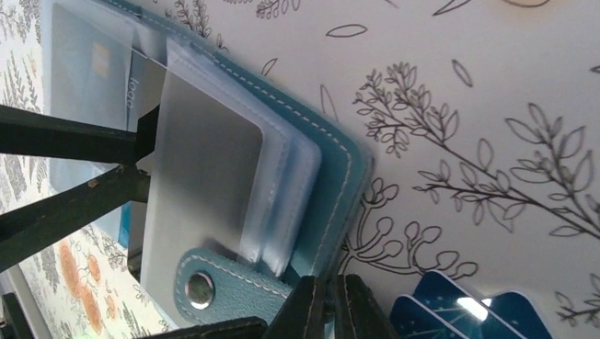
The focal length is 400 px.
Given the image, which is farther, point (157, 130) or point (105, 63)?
point (105, 63)

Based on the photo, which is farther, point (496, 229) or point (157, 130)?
point (157, 130)

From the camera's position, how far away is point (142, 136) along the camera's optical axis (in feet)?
0.439

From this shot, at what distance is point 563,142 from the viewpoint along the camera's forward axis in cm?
5.9

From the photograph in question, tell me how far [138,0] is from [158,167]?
6.7 centimetres

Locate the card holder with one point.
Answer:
[345, 170]

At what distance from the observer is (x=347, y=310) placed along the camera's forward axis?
7.3 centimetres

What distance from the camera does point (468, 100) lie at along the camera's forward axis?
6.8 cm

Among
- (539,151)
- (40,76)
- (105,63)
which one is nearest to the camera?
(539,151)

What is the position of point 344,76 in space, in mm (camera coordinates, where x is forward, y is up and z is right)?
(87, 21, 10)

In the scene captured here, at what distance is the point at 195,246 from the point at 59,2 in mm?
113

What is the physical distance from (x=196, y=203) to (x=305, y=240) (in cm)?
4.0

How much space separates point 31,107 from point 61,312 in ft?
0.539

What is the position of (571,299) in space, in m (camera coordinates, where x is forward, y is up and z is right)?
(0.062, -0.021, 0.044)

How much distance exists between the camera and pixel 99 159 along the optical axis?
5.23 inches

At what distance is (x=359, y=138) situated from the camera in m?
0.087

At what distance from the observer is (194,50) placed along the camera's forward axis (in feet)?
0.388

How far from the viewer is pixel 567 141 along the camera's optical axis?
58 mm
